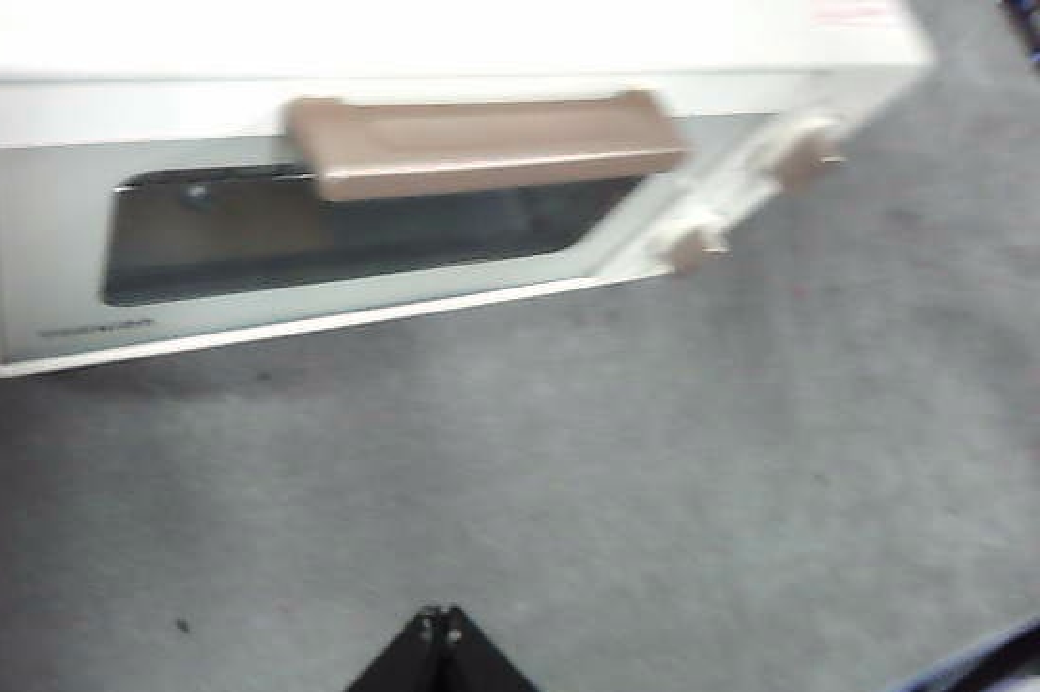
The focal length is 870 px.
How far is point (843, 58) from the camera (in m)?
0.323
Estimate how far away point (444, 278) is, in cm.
40.3
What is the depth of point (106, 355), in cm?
35.7
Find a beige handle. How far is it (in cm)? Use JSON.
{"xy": [369, 152], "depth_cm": 23.1}
